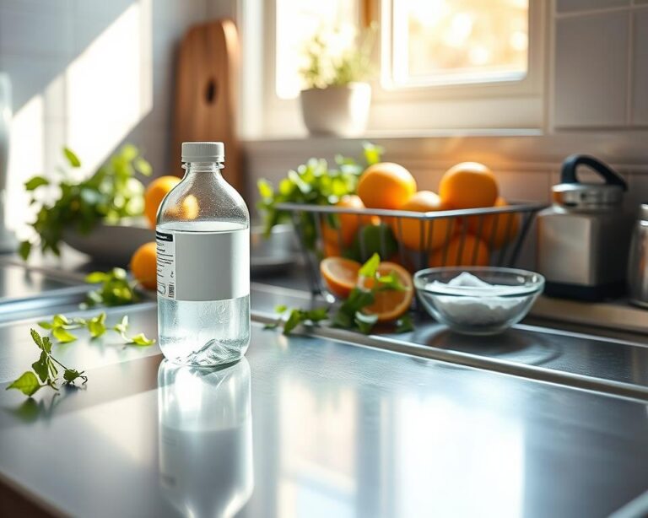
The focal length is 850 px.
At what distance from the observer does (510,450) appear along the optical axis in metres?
0.62

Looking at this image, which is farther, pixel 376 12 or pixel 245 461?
pixel 376 12

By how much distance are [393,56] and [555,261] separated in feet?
2.19

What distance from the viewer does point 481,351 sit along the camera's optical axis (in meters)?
0.92

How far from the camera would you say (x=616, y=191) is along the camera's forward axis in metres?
1.07

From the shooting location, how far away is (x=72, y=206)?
149cm

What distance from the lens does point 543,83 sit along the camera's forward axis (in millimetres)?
1245

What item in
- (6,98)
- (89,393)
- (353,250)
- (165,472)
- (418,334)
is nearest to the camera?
(165,472)

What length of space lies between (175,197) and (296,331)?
257 millimetres

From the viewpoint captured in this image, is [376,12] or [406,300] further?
[376,12]

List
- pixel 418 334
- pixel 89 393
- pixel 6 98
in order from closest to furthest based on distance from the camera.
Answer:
1. pixel 89 393
2. pixel 418 334
3. pixel 6 98

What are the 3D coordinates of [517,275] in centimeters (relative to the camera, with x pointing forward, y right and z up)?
(106, 24, -2)

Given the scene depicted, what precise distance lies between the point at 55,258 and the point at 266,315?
2.22 feet

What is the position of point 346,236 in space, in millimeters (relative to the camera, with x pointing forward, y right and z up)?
(1199, 32, 32)

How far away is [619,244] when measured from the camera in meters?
1.09

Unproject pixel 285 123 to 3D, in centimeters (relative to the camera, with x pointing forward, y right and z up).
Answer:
(182, -8, 29)

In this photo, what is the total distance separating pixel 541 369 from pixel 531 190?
0.49 m

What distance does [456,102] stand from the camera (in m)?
1.51

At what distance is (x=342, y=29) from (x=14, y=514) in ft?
4.14

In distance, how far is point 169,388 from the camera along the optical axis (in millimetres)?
779

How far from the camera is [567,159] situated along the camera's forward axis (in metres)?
1.10

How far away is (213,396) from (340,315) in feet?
0.97

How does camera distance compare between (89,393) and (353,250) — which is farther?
(353,250)
